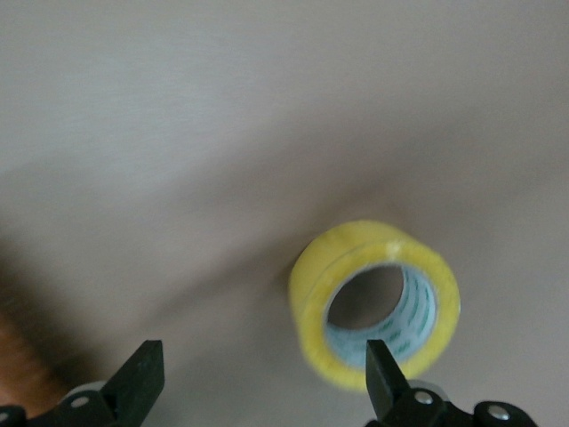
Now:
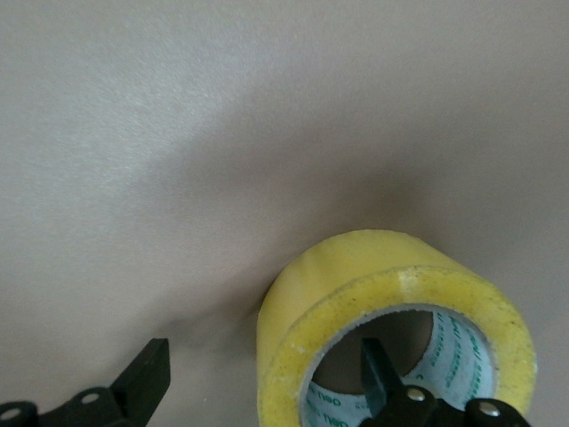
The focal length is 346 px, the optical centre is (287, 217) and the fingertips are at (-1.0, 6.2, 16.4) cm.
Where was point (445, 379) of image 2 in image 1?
[408, 320]
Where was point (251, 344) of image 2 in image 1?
[281, 289]
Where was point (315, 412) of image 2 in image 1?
[328, 331]
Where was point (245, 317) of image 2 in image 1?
[282, 271]
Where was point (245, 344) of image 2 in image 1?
[278, 289]
